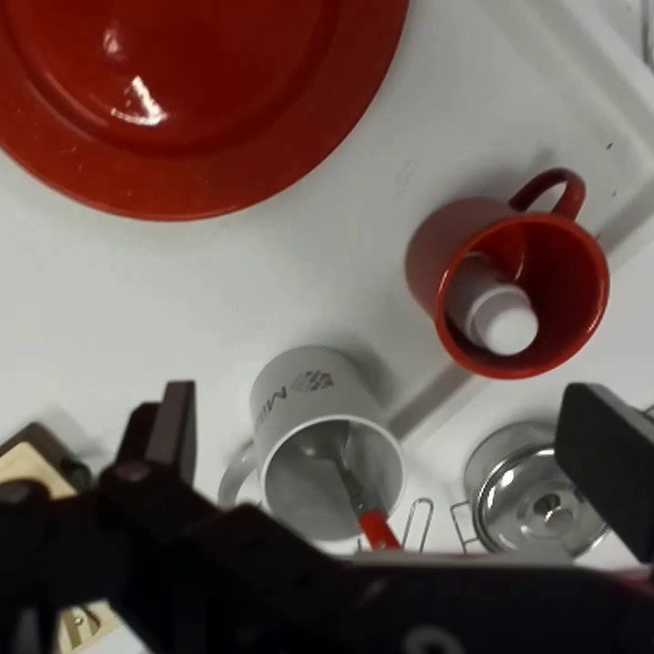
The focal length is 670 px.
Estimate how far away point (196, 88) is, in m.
0.38
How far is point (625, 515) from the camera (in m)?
0.13
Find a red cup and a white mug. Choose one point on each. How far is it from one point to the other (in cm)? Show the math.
Red cup: at (544, 252), depth ~ 38.8 cm
White mug: at (310, 396), depth ~ 37.4 cm
Gap in the image plane ~ 16.0 cm
Depth gap = 38.8 - 37.4 = 1.4 cm
Distance = sqrt(gap in the image plane**2 + depth gap**2) = sqrt(16.0**2 + 1.4**2) = 16.1 cm
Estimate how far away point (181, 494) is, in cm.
11.1
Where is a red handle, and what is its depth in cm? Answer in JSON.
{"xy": [557, 175], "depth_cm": 37.1}
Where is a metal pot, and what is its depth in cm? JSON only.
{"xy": [532, 514], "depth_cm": 44.2}
